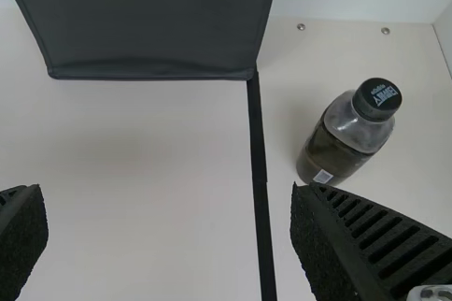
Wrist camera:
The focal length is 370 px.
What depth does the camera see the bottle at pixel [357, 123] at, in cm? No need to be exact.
roughly 35cm

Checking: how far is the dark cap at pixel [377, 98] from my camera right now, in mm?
roughly 330mm

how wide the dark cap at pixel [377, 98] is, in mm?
roughly 38mm

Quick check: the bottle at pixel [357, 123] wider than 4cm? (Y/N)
Y

